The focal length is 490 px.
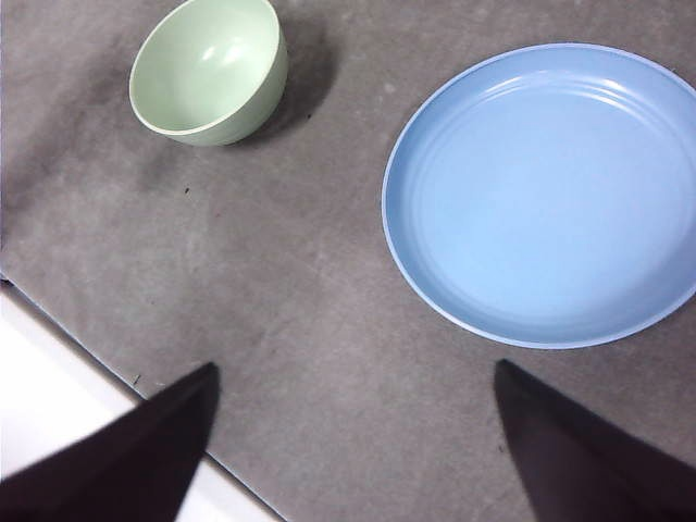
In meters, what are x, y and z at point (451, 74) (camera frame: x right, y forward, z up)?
(0.072, 0.371, 0.140)

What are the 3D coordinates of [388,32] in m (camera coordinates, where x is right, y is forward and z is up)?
(0.026, 0.402, 0.186)

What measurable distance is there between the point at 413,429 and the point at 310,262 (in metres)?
0.14

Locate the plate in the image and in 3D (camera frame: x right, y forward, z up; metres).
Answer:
(549,190), at (0.123, 0.314, 0.044)

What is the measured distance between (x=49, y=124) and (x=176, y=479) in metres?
0.52

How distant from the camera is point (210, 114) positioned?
0.43 metres

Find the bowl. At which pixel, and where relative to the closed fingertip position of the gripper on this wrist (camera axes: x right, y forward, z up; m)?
[209,71], offset (-0.133, 0.317, 0.198)

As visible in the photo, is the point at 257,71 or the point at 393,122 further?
the point at 257,71

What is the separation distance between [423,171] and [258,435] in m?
0.21

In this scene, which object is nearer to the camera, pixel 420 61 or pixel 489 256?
pixel 489 256

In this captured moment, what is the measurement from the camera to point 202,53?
17.21 inches

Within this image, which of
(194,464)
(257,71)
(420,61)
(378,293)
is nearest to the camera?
(194,464)

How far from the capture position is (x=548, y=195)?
1.030 feet

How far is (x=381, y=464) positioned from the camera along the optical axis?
30.0cm

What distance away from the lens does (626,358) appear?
0.906 ft

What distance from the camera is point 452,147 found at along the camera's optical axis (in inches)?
13.60

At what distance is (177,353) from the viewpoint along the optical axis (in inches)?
14.55

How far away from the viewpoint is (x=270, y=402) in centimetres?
33.4

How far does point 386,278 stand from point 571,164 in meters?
0.14
